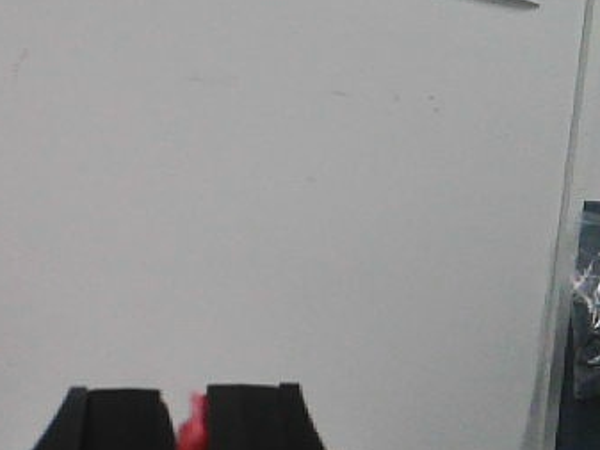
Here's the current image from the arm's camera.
Operator: Depth of pixel 114,125 from the viewer?
Robot: about 1022 mm
Operator: What is the depth value of pixel 123,31?
Robot: about 1019 mm
Operator: I wonder if pixel 364,361 is further away from the camera than pixel 89,317.
Robot: yep
Operator: What's the as-the-crow-flies distance from pixel 346,8 to pixel 89,317?
Robot: about 506 mm
Operator: Is the separation between pixel 346,8 and the camera under 2500 mm?
Robot: yep
Operator: Depth to pixel 412,420, please.
Robot: about 1218 mm
Operator: distance camera pixel 321,297
Robot: about 1150 mm
